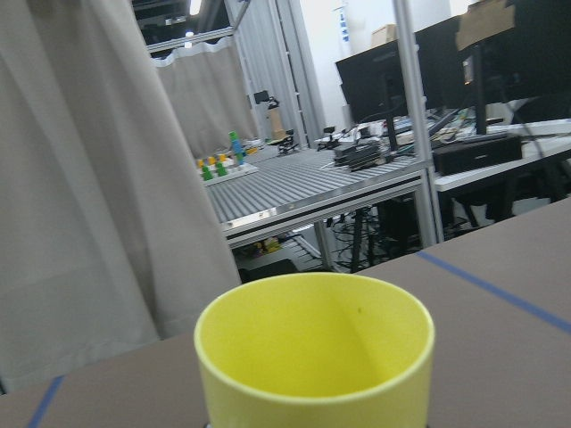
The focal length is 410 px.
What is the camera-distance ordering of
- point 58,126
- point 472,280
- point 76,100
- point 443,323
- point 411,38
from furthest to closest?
1. point 411,38
2. point 76,100
3. point 58,126
4. point 472,280
5. point 443,323

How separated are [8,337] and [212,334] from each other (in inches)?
40.71

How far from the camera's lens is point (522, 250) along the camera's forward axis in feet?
1.401

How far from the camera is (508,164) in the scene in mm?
1134

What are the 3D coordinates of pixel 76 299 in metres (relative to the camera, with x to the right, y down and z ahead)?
(-0.497, 0.198, 0.983)

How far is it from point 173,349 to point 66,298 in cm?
68.4

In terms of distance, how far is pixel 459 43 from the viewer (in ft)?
4.507

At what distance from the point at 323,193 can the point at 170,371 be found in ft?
2.495

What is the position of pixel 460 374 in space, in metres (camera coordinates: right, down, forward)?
(0.119, 0.108, 0.281)

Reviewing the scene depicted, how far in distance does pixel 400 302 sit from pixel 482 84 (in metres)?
1.377

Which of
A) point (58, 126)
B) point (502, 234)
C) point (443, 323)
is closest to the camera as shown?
point (443, 323)

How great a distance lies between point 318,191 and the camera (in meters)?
1.122

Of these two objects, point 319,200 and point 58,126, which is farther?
point 319,200

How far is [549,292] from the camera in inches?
13.50

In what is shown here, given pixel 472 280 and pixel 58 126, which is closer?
pixel 472 280

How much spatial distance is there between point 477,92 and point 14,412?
1390 millimetres

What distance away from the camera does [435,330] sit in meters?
0.337

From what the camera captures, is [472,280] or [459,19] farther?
[459,19]

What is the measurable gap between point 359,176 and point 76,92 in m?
0.719

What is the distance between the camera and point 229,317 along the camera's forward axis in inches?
5.77

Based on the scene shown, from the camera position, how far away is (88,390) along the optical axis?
1.271 ft

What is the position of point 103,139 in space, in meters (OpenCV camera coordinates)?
(-0.411, -0.172, 0.936)

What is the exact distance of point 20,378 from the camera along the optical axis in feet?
3.112
